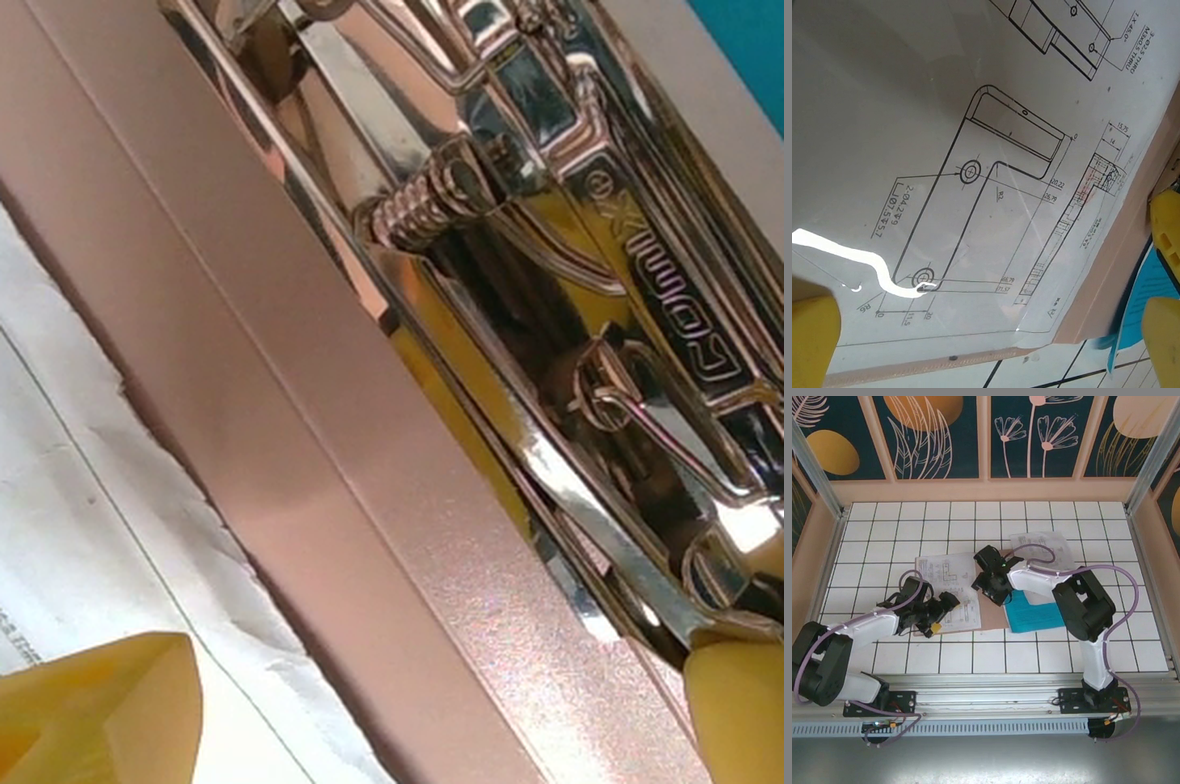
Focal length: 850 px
jaw tips to the shiny metal clip at (590, 268) forward along the tool axis ... 0.5 cm
the shiny metal clip at (590, 268) offset above or below gripper aim (wrist camera) ... up 4.6 cm
end effector lateral offset to the shiny metal clip at (590, 268) ... right 1.2 cm
